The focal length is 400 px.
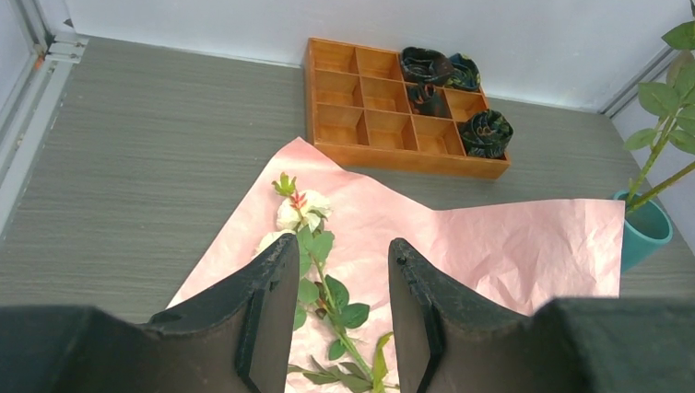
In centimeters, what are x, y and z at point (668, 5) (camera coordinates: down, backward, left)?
(-36.4, -74.9, -61.1)

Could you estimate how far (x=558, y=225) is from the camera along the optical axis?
45.4cm

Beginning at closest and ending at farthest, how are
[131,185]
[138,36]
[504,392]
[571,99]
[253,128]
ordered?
[504,392] < [131,185] < [253,128] < [138,36] < [571,99]

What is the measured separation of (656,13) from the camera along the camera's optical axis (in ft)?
2.49

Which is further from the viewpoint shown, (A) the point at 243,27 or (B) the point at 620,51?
(B) the point at 620,51

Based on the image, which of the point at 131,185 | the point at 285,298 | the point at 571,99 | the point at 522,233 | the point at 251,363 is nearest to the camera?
the point at 251,363

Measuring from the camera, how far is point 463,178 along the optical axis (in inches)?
27.50

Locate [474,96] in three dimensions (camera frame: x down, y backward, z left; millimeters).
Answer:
(-193, -764, -244)

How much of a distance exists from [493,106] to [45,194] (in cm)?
79.8

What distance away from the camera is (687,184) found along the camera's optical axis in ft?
2.57

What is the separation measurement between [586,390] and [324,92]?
707mm

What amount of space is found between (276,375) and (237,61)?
0.70 meters

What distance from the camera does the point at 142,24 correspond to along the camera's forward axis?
67.3 cm

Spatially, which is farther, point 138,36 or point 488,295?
point 138,36

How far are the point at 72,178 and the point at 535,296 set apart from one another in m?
0.59

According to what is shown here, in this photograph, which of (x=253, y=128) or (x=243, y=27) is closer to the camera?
(x=253, y=128)

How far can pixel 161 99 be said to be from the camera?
2.051ft

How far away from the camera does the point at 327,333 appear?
484 mm

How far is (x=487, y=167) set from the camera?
2.233 ft

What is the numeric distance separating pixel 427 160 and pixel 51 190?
1.742ft

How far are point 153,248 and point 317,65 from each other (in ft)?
1.42

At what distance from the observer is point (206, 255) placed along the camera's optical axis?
493 mm

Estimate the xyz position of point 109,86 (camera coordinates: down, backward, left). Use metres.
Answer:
(-0.170, -0.613, 0.369)
